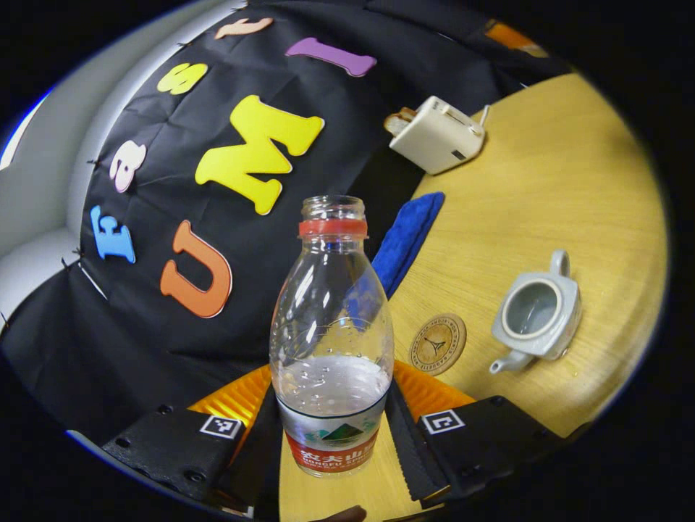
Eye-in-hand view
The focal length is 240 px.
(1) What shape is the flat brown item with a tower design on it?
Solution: It is a round, flat disc.
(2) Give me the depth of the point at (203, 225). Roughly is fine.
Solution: ~23 in
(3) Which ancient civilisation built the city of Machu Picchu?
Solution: The Inca
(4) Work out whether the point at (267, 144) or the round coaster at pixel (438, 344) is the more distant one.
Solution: The point at (267, 144)
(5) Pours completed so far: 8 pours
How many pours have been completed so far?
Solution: 8 pours
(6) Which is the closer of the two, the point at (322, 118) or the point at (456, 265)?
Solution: The point at (456, 265)
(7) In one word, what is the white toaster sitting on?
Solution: Table
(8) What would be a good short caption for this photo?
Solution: Gripper holding a half-empty bottle
